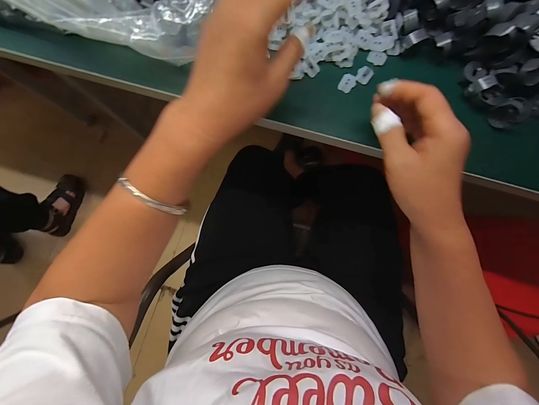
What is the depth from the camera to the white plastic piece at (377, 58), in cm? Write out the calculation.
Opposite edges: (366, 58), (387, 58)
True size across the line of sight ≈ 2.6 cm
Size in the image = 387 − 366 = 21 px
Focal length ≈ 230 px
Distance from the camera = focal length × true size ÷ size in the image = 230 × 2.6 ÷ 21 = 28.5 cm
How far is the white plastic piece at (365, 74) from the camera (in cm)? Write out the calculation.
Opposite edges: (369, 67), (358, 82)
True size across the line of sight ≈ 2.4 cm
Size in the image = √((369 − 358)² + (82 − 67)²) = 19 px
Distance from the camera = focal length × true size ÷ size in the image = 230 × 2.4 ÷ 19 = 29.1 cm
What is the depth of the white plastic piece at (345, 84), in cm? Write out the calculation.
Opposite edges: (353, 74), (343, 92)
True size across the line of sight ≈ 2.5 cm
Size in the image = √((353 − 343)² + (92 − 74)²) = 21 px
Distance from the camera = focal length × true size ÷ size in the image = 230 × 2.5 ÷ 21 = 27.4 cm
